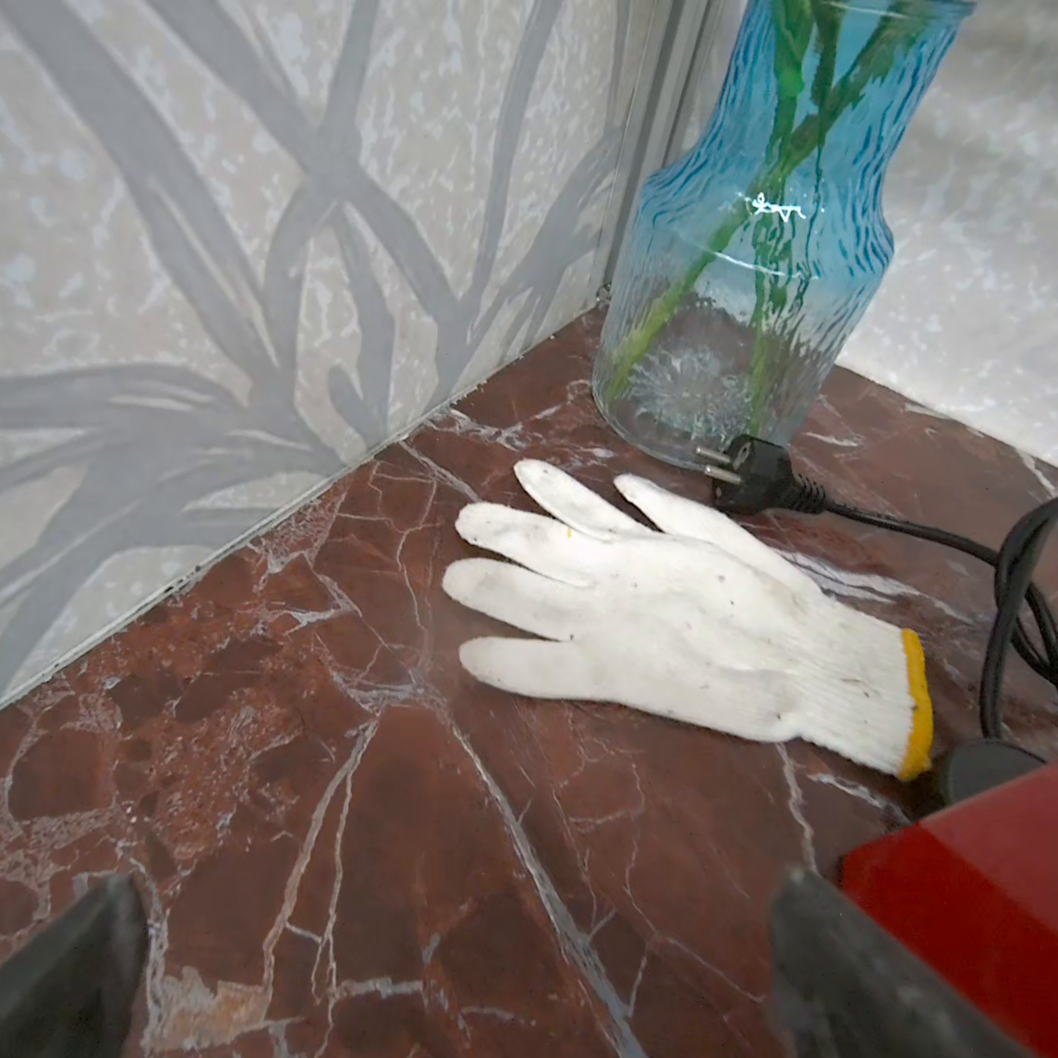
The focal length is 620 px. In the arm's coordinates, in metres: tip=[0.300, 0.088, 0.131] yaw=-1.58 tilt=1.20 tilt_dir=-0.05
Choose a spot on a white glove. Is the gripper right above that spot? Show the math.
White glove: pixel (690, 629)
Spot straight below the gripper: (418, 1020)
Error right in the image ≈ 0.115 m
Error up in the image ≈ 0.132 m
Image right, in the arm's axes = (cos(yaw), sin(yaw)) = (cos(-1.58), sin(-1.58)) = (-0.009, -1.000)
Image up, in the arm's axes = (-sin(yaw), cos(yaw)) = (1.000, -0.009)
Move = error right × image right + error up × image up = 0.115 × (-0.009, -1.000) + 0.132 × (1.000, -0.009) = (0.131, -0.116) m
New position = tip + move = (0.300, 0.088) + (0.131, -0.116) = (0.431, -0.028) m
Distance to move = √(0.131² + (-0.116)²) = 0.175 m
Lined up (within 0.02 m)? 0.175 ≥ 0.02, so no
